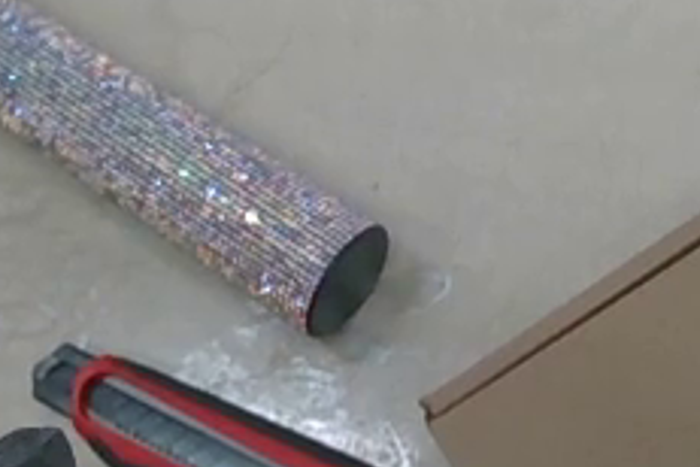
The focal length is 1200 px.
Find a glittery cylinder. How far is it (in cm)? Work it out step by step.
Pixel: (180, 171)
Opposite edges: (95, 183), (156, 92)
Size in pixels = √((156 - 95)² + (183 - 92)²) = 110 px
Real size ≈ 3.3 cm
Depth = focal length × real size / size in pixels = 1200 × 3.3 / 110 = 36.0 cm
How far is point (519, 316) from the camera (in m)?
0.351
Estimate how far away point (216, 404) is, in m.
0.347
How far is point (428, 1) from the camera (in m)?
0.390
